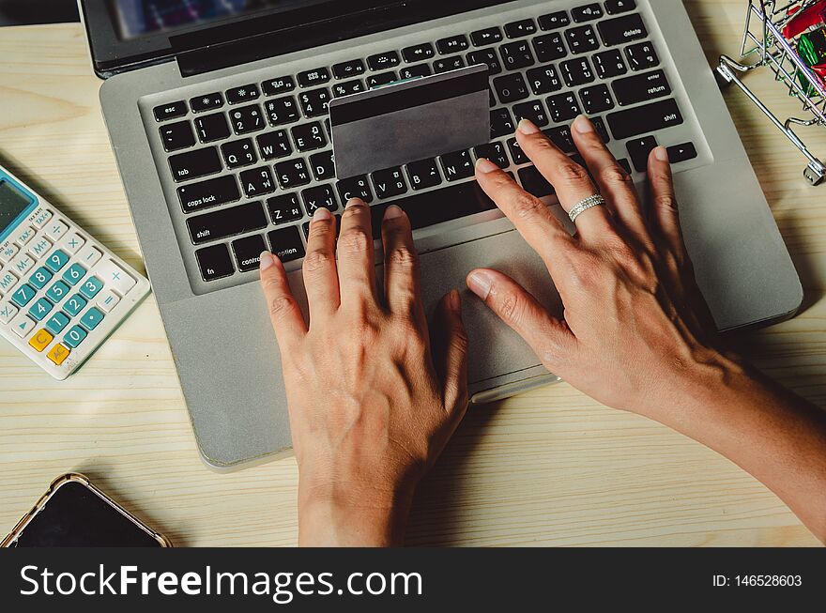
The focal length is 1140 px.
How long is the gray credit card at (410,120) in inches? Round it.

3

What's the straight distance from the black keyboard key at (226,222) over to the trackpad at (478,316) in inches? Round it.

5

